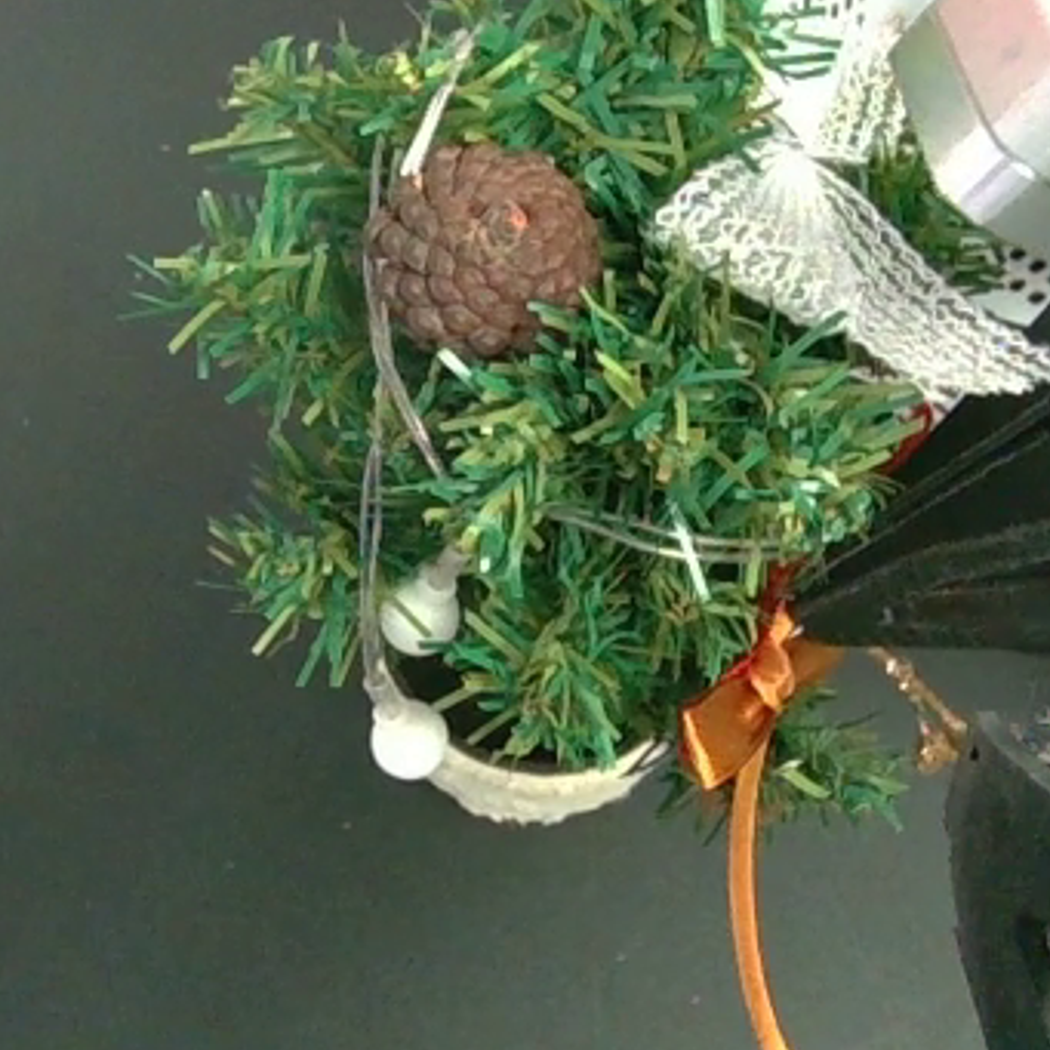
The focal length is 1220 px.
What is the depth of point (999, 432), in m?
0.204
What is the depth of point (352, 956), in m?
0.371
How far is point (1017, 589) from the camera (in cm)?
21.6
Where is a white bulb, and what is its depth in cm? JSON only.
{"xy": [404, 737], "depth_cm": 23.9}
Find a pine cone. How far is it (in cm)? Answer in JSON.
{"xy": [488, 235], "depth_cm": 19.9}
